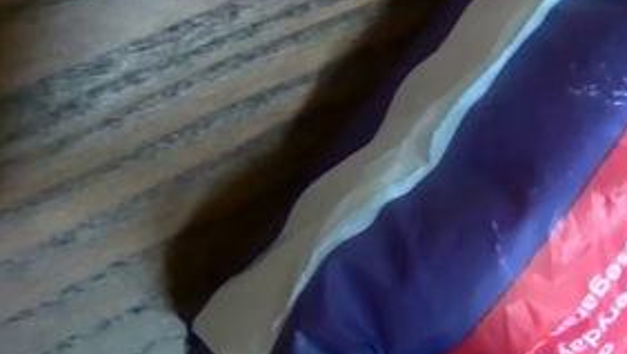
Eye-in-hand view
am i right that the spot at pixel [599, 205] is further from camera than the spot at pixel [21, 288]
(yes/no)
No
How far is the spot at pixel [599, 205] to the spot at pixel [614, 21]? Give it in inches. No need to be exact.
1
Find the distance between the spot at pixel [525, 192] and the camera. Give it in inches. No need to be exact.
4
